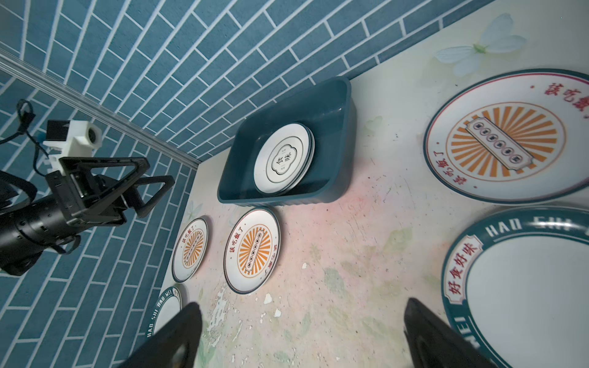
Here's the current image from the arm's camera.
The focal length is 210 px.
In the left-right direction, how far is the glossy round plate seen at x=506, y=139 from the fingers in millimeters? Return JSON. Count left as positive. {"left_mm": -275}
In the wrist cam, what up/down offset separates the end effector's pointing axis from the glossy round plate seen at x=506, y=139 in millimeters? Return JSON. Use signs: + is up. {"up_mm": 24}
Checking: how far is the glossy round plate seen at x=506, y=139 from my camera right now in millimeters? Return JSON. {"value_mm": 272}
